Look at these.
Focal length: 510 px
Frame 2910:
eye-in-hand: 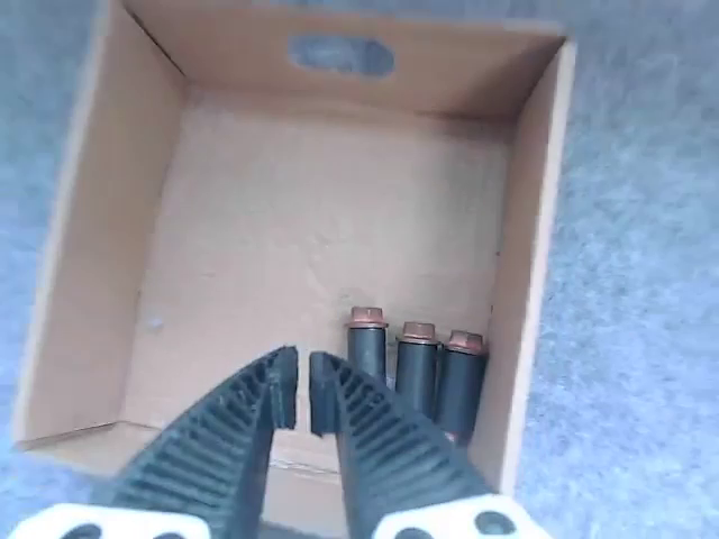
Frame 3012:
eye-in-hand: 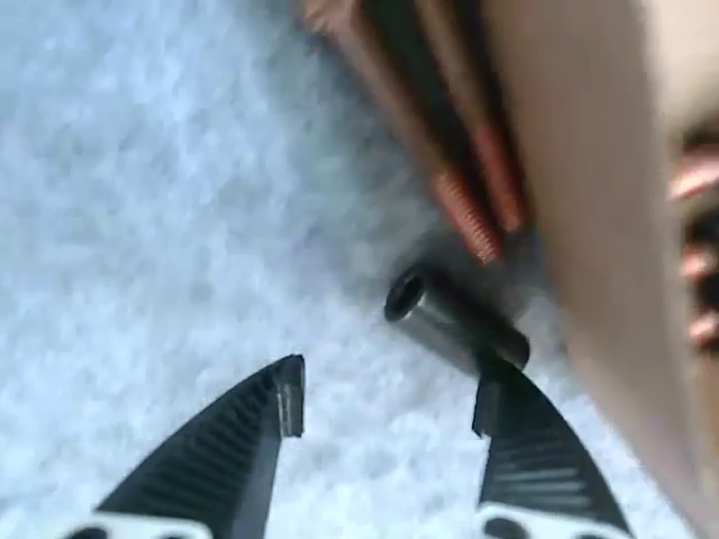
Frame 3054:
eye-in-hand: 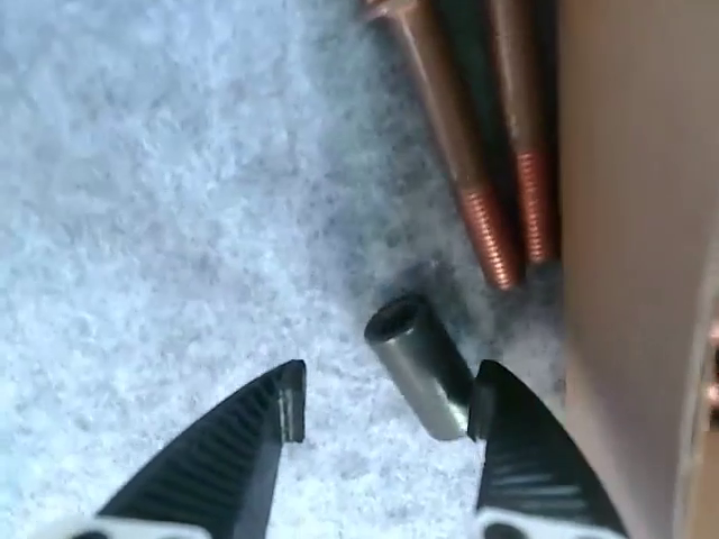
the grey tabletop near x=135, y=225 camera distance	12.5 cm
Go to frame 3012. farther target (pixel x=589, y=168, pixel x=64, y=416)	Pixel x=64, y=416
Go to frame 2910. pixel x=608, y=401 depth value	23.2 cm
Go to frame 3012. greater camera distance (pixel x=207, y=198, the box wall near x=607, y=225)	Pixel x=207, y=198
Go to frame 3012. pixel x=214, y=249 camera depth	12.5 cm
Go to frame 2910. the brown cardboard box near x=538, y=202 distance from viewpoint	18.7 cm
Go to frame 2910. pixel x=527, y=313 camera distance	17.8 cm
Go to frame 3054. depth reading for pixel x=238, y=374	14.4 cm
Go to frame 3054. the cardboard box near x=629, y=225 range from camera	7.2 cm
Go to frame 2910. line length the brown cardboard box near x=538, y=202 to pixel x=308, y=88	13.5 cm
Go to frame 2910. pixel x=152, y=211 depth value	27.5 cm
